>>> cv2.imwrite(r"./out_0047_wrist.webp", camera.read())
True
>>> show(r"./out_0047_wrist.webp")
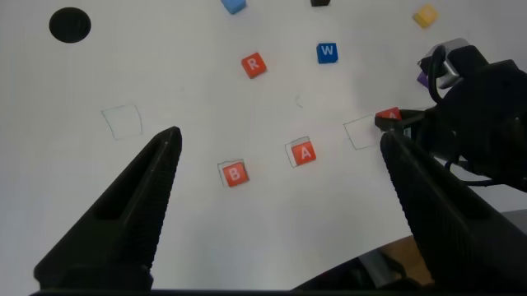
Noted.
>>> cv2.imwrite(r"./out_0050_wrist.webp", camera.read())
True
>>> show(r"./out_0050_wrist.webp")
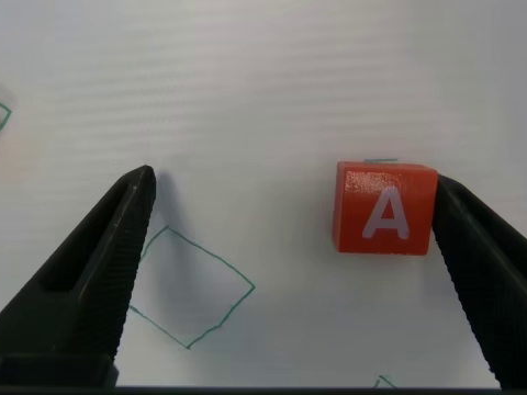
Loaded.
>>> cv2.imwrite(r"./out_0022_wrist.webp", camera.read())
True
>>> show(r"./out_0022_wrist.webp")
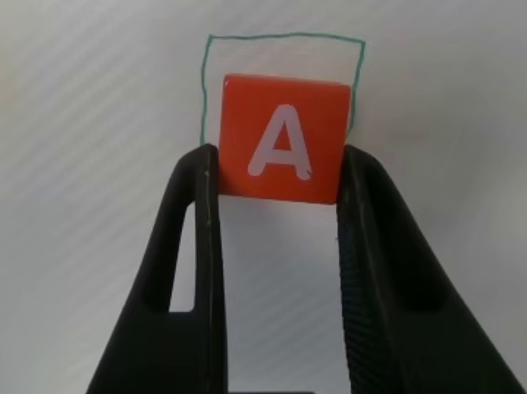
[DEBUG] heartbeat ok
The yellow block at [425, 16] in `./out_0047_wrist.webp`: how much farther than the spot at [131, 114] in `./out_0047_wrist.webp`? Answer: Approximately 7.1 cm
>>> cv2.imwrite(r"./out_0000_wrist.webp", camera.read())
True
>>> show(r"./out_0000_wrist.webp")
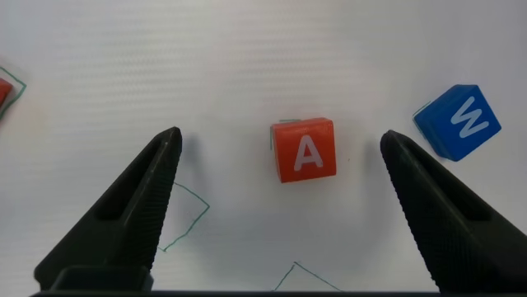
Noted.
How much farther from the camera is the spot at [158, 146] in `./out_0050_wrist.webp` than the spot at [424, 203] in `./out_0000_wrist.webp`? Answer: 4.0 cm
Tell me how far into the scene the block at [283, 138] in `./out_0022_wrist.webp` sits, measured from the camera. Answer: Approximately 11.0 cm
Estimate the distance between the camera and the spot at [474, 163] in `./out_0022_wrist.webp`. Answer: Approximately 14.0 cm
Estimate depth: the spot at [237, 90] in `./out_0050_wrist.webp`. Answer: Approximately 12.4 cm
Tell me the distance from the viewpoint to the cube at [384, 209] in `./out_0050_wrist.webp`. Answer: Approximately 11.4 cm
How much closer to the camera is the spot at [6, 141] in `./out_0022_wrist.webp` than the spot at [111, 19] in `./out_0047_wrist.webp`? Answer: 28.7 cm
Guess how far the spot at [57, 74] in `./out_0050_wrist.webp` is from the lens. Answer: Approximately 12.5 cm
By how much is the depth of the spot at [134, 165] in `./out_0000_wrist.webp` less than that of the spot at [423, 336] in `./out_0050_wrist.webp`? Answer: 4.9 cm
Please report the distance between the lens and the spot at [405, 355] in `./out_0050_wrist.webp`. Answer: Approximately 14.4 cm
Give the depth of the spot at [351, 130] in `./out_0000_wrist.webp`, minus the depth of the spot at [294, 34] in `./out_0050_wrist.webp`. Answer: 3.1 cm
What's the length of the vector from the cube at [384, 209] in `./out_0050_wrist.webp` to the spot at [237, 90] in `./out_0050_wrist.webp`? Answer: Approximately 6.4 cm
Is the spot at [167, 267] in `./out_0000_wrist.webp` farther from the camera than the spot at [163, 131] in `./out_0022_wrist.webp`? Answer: Yes
